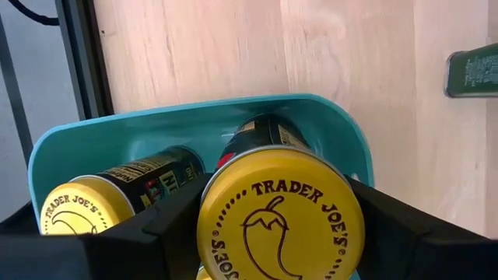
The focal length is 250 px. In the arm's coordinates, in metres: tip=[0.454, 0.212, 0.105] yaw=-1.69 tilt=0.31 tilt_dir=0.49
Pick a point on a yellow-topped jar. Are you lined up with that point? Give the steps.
Yellow-topped jar: at (278, 214)
Where the gripper would land: (274, 186)
Gap right in the picture ≈ 0.005 m
Gap up in the picture ≈ 0.004 m
Picture right, in the arm's axes = (cos(yaw), sin(yaw)) = (cos(-1.69), sin(-1.69)) = (-0.119, -0.993)
Picture up, in the arm's axes = (-sin(yaw), cos(yaw)) = (0.993, -0.119)
Move = gap right × picture right + gap up × picture up = 0.005 × (-0.119, -0.993) + 0.004 × (0.993, -0.119) = (0.003, -0.005) m
Target = tip + move = (0.454, 0.212) + (0.003, -0.005) = (0.457, 0.207) m
Distance to move = √(0.003² + (-0.005)²) = 0.006 m
Lined up (within 0.02 m)? 0.006 < 0.02, so yes
